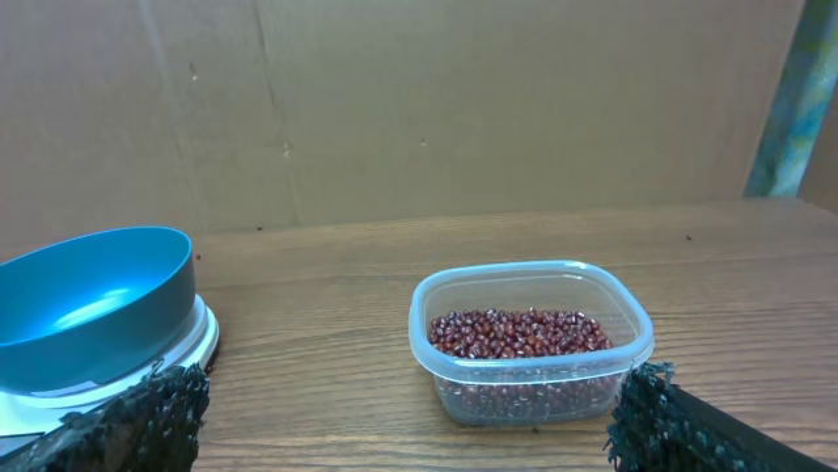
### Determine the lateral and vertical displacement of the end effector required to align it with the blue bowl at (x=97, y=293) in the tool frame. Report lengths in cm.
29.9 to the left, 14.3 down

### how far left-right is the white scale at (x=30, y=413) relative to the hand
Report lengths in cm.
28.0 to the left

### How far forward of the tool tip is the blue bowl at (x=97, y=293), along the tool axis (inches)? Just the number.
10.3

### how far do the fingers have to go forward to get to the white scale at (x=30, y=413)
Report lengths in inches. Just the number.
5.9

